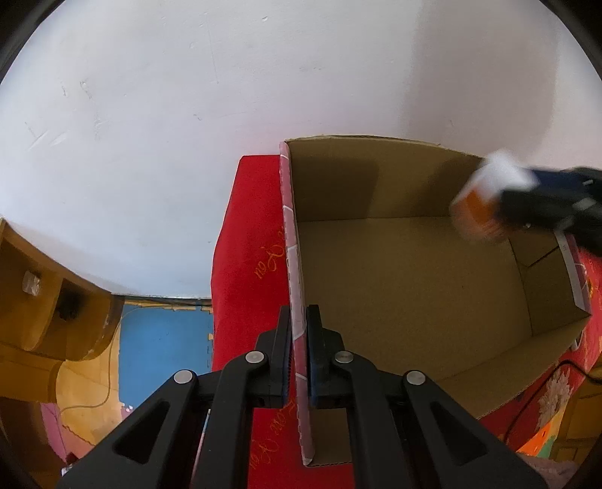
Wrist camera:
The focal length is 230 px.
As far as I can tell, the box seen at (413, 286) is eighteen centimetres from the camera.
As far as I can tell, the spot at (421, 312) is seventeen centimetres from the camera.
As far as I can tell, the spot at (476, 359) is fifteen centimetres from the camera.
As far as I can tell, the spot at (398, 401) is six centimetres from the camera.
As far as I can tell, the spot at (475, 371) is fourteen centimetres from the camera.
As far as I can tell, the spot at (438, 307) is seventeen centimetres from the camera.
The distance from the camera to the spot at (335, 149) is fourteen centimetres.
